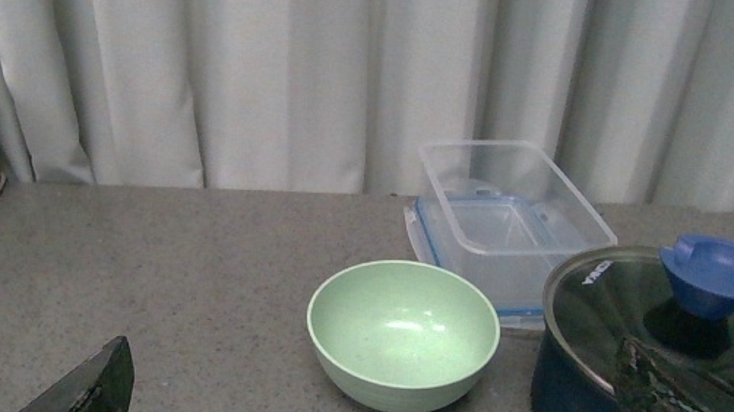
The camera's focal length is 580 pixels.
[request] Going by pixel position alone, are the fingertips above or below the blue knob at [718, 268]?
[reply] below
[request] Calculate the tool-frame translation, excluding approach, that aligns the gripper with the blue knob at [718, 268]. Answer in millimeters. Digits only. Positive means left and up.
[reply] -226, -121
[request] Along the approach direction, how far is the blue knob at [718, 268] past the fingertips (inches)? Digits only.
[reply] 7.9
